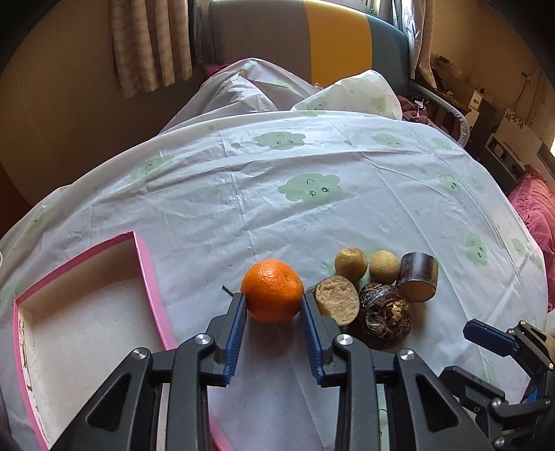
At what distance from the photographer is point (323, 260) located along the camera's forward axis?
0.164m

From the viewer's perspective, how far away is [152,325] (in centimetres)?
12.7

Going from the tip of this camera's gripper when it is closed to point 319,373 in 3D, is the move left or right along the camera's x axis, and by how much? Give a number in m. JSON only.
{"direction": "right", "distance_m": 0.017}

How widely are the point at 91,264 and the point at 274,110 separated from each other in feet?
1.415

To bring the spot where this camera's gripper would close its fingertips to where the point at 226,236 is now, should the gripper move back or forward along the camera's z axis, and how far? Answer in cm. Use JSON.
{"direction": "forward", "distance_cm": 4.3}

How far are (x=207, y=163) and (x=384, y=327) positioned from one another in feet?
0.747

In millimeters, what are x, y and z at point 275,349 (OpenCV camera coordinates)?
(2, 70, 127)

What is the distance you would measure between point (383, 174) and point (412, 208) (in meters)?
0.056

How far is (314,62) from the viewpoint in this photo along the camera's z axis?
0.661 m

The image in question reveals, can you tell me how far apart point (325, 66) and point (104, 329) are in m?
1.080

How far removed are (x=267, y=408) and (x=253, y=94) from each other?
1.681ft

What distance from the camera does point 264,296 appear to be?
0.379 feet

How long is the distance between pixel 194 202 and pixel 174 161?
0.076 meters

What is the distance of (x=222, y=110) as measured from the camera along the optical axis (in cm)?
36.2

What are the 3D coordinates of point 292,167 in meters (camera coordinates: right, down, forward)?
(0.021, -0.081, 0.221)

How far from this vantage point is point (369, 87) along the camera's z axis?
1.323ft

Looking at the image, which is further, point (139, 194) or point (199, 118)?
point (199, 118)

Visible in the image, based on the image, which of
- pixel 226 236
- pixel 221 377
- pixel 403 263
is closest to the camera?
pixel 221 377

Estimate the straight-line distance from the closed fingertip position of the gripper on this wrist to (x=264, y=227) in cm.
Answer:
6.8

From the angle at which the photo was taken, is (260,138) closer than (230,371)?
No

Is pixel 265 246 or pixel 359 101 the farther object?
pixel 359 101

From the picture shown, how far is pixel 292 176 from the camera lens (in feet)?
0.700

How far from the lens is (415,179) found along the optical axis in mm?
230

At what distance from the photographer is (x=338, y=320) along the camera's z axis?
114 millimetres

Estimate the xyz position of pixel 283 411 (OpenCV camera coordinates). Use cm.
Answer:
(0.7, 10.7, 10.3)

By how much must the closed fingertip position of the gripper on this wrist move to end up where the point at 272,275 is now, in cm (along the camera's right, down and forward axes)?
(0.0, -1.6, -1.0)

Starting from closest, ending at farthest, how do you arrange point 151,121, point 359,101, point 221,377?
point 221,377, point 359,101, point 151,121
